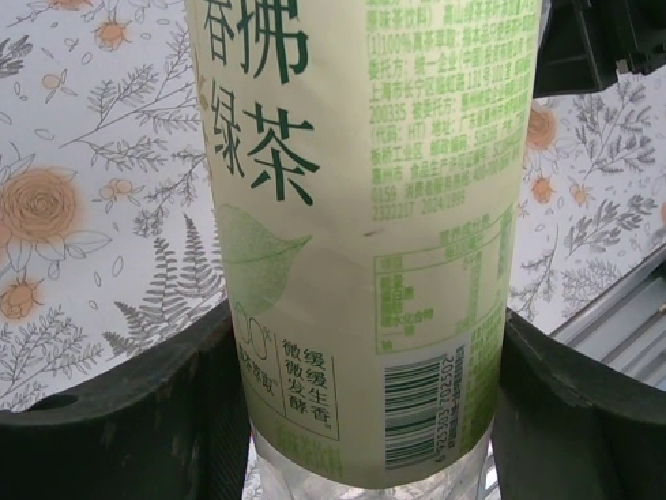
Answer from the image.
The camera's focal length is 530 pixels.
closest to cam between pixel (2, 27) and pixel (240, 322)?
pixel (240, 322)
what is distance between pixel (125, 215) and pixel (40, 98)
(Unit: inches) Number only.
3.4
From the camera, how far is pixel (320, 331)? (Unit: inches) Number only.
3.3
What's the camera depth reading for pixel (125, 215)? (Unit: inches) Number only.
13.3
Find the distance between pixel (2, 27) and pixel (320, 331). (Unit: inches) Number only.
13.8
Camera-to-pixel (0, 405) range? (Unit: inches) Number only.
12.2
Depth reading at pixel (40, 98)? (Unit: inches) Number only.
13.1
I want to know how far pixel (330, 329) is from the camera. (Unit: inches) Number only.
3.3
